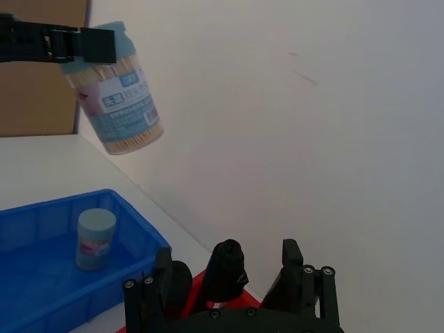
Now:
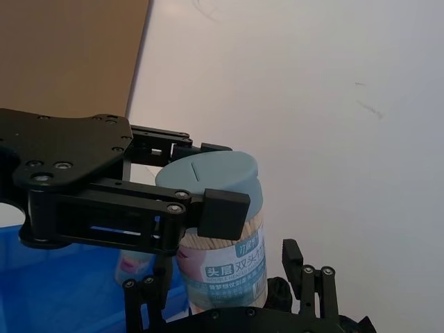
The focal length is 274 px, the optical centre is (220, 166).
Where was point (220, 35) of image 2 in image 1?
[163, 14]
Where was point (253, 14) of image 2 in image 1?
out of view
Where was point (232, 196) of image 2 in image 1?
moved
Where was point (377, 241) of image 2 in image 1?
[319, 199]
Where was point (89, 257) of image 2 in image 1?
[46, 246]
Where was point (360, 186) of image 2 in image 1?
[301, 150]
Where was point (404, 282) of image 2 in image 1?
[343, 231]
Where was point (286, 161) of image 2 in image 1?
[235, 135]
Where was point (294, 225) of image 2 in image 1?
[248, 195]
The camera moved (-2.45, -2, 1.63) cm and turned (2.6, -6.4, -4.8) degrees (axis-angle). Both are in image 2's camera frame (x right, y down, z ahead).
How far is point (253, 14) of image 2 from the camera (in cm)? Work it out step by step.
Same point in image 1: out of view, so can't triangulate
Estimated depth ≈ 45.6 cm
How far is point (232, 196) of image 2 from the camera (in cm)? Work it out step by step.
Same point in image 1: it moved, so can't triangulate
Estimated depth ≈ 12.3 cm
